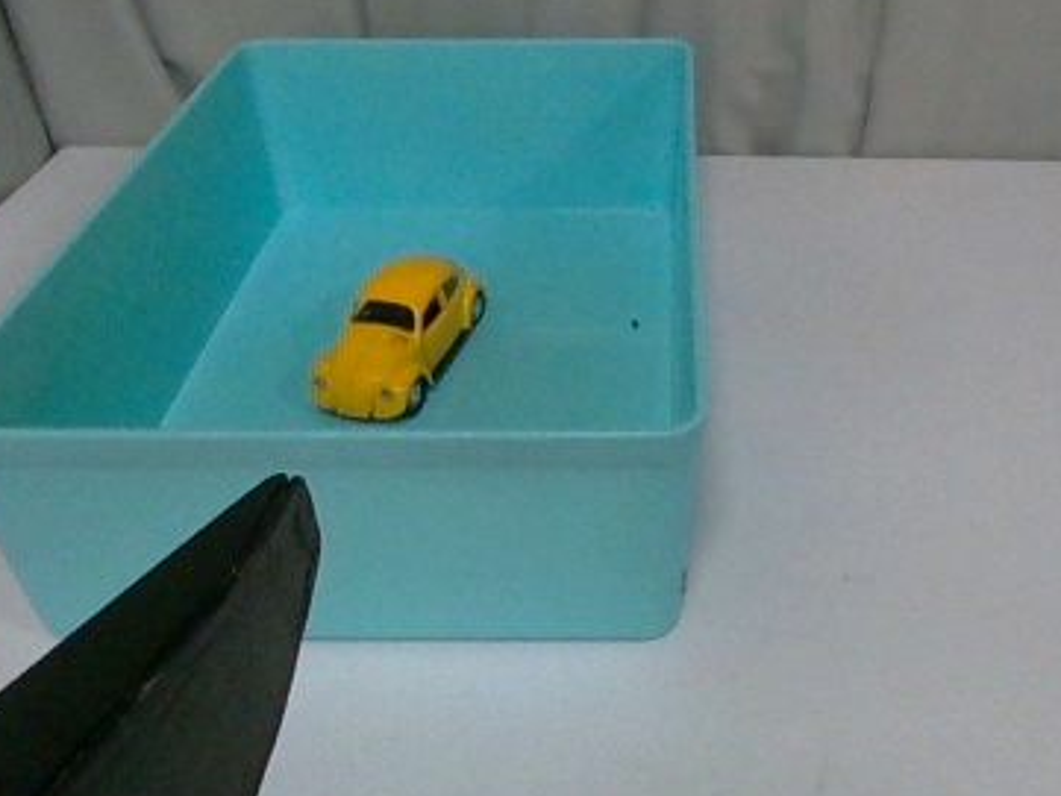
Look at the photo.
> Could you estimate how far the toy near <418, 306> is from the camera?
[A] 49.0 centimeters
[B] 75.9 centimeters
[A]
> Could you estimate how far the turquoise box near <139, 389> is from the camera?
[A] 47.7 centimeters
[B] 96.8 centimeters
[A]
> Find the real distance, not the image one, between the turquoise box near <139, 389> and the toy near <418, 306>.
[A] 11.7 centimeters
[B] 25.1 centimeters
[A]
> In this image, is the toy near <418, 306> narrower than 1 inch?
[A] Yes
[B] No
[B]
